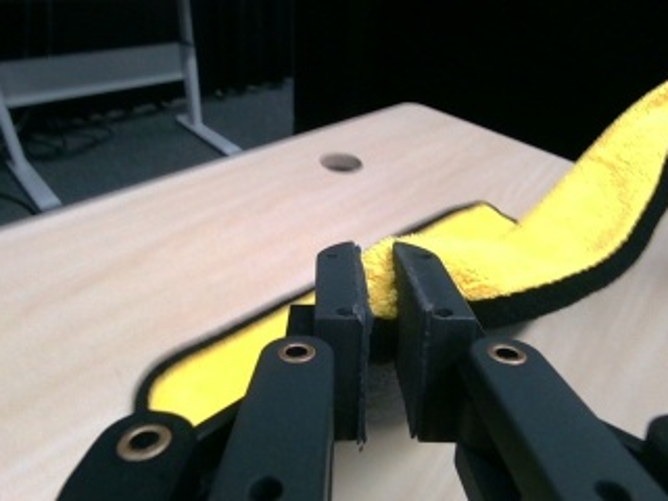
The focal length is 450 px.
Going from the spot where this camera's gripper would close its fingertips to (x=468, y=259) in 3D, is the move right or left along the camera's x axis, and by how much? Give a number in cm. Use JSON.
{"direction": "right", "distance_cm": 3.0}

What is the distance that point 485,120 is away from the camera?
1158 mm

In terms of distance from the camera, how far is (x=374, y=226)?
433 mm

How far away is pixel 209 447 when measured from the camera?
0.203ft

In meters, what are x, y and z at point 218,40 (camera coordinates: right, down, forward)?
(-0.637, -1.154, 2.482)

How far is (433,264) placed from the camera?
0.317 ft

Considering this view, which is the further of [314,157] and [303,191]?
[314,157]

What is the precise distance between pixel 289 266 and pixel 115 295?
0.437 ft

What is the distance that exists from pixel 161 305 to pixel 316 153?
29.0 cm

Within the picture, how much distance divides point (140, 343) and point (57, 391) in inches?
2.12

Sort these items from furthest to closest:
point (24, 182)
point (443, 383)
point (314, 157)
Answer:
point (24, 182) > point (314, 157) > point (443, 383)

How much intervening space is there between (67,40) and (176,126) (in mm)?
565

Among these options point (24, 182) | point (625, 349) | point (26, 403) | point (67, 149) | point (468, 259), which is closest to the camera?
point (468, 259)

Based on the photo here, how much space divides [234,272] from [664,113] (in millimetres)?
315

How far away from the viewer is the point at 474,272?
5.04 inches

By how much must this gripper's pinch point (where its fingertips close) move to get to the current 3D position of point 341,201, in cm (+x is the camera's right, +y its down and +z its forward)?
(-0.2, -5.8, 35.3)

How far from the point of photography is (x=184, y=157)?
201.6cm

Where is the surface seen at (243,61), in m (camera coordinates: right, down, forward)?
(-0.533, -1.110, 2.653)

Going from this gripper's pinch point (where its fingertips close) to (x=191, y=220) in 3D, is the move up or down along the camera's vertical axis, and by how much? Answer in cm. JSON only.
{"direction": "up", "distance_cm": 3.6}

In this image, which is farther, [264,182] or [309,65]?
[309,65]

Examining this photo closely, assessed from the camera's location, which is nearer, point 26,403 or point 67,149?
point 26,403

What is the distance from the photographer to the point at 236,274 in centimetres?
36.5

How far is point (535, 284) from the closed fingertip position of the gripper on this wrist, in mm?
54

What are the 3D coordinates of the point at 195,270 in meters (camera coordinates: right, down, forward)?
(-0.112, 0.016, 0.364)

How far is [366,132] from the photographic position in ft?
2.008

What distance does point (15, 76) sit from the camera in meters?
1.660

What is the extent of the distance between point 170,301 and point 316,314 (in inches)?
11.18
